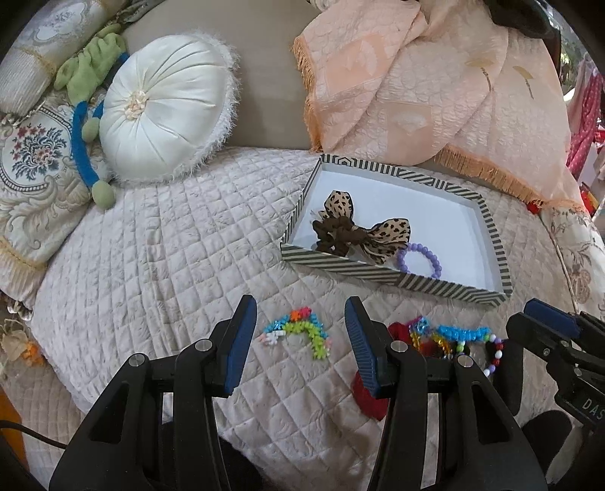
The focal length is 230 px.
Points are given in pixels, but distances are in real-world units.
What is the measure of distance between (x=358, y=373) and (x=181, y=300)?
22.2 cm

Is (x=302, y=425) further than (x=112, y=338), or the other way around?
(x=112, y=338)

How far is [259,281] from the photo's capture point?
0.28m

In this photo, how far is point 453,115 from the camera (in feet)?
1.08

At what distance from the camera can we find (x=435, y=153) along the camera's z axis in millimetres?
400

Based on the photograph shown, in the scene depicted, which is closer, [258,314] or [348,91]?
[258,314]

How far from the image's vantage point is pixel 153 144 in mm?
361

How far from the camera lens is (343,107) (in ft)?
1.29

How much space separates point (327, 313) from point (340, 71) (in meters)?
0.42

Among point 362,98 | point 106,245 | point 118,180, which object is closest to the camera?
point 106,245

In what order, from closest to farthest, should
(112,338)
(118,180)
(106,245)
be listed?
1. (112,338)
2. (106,245)
3. (118,180)

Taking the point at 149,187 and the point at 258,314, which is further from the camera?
the point at 149,187

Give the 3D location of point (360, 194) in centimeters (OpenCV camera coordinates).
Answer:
(10.4, -9.1, 38.1)

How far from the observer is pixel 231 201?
38.1 centimetres

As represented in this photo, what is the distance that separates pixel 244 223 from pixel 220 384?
0.30 metres

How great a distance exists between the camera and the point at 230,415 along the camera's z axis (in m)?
0.18

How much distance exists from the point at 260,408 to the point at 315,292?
0.14 metres

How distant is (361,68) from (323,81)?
0.08 metres

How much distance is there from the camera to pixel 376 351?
2.98 inches

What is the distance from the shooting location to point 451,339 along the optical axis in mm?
202

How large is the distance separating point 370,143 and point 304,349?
41.4cm

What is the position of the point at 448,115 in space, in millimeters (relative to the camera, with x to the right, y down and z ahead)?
(293, -262, 334)

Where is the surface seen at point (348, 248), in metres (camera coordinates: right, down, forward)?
(0.059, 0.001, 0.278)
